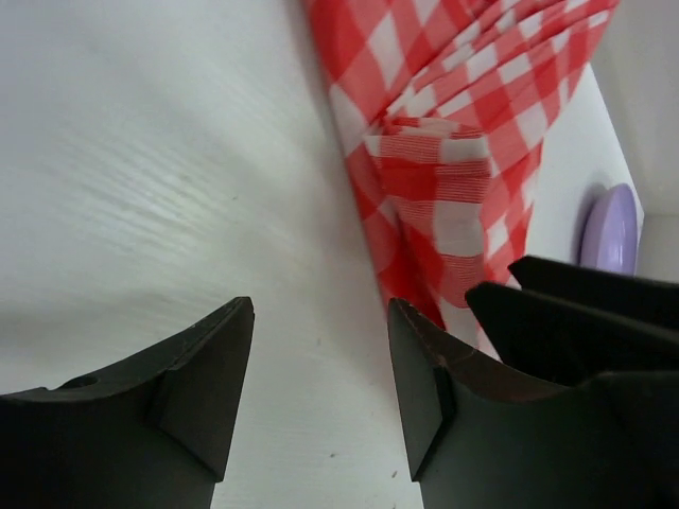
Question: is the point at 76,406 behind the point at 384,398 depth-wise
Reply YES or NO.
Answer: NO

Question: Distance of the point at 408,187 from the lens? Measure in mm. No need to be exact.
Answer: 211 mm

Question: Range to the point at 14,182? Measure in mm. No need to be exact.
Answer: 132 mm

